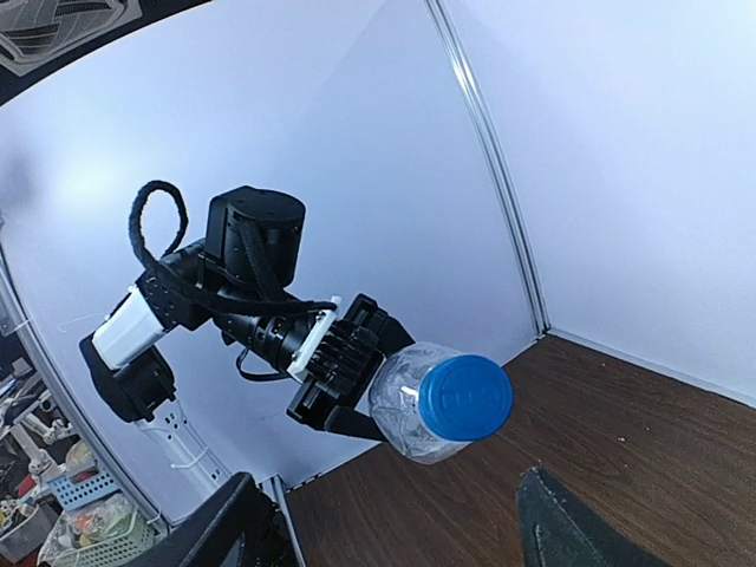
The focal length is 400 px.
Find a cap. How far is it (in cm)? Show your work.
Pixel: (466, 392)
Edge pixels: (466, 354), (466, 441)
Span in the image = 441 - 354 = 87 px
Actual span: about 2.9 cm
Distance from the camera = focal length * actual span / span in the image = 400 * 2.9 / 87 = 13.3 cm
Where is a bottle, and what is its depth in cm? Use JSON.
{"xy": [440, 398], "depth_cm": 12.3}
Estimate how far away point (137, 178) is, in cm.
59.4
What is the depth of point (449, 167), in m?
0.813
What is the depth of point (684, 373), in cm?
57.7
